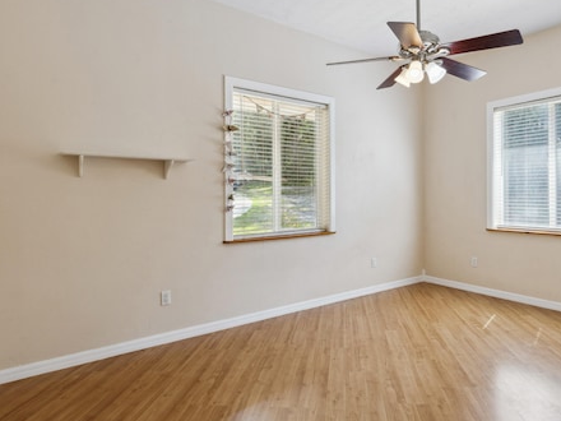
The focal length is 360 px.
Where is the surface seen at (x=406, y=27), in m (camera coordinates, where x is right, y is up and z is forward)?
(0.78, 1.13, 2.12)

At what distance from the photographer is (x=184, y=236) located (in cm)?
343

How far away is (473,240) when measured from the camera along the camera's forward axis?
450 cm

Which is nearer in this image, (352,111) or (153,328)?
(153,328)

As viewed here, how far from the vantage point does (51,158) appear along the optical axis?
2.90 m

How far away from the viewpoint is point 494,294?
169 inches

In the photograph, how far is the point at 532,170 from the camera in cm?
395

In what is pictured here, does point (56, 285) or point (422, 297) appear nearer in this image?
point (56, 285)

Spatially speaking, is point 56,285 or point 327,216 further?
point 327,216

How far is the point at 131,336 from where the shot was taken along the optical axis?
10.6 ft

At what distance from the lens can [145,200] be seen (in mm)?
3253

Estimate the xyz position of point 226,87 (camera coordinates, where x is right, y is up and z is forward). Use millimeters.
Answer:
(-506, 1199, 3576)

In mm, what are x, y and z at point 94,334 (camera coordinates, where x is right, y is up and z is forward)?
(-1417, -959, 3098)

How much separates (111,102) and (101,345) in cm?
192

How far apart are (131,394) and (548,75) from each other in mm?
4869

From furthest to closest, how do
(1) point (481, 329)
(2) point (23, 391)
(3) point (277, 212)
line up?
1. (3) point (277, 212)
2. (1) point (481, 329)
3. (2) point (23, 391)

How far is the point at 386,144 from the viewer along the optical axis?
188 inches

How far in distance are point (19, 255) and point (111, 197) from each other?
0.70 meters

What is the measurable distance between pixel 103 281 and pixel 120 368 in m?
0.67

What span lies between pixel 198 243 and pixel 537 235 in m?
3.69

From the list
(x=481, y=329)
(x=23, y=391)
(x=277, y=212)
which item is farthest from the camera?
(x=277, y=212)

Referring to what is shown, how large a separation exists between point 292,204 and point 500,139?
8.96ft

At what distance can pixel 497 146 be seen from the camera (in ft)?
13.9
